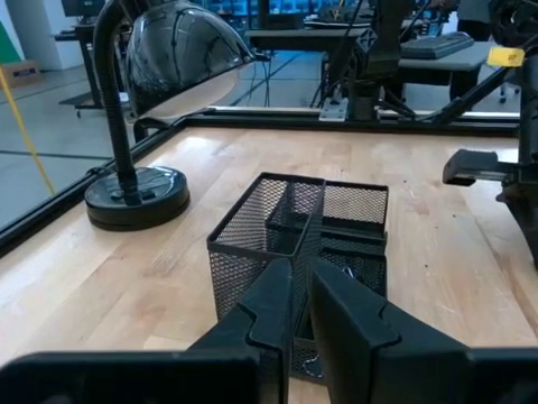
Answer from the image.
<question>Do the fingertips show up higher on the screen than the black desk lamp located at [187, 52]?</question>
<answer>No.</answer>
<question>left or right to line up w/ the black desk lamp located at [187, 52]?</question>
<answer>Left for the black desk lamp located at [187, 52].</answer>
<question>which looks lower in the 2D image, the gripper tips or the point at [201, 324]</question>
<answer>The point at [201, 324] is lower in the 2D image.</answer>
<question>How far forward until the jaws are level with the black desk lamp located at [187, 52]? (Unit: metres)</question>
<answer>0.240 metres ahead.</answer>
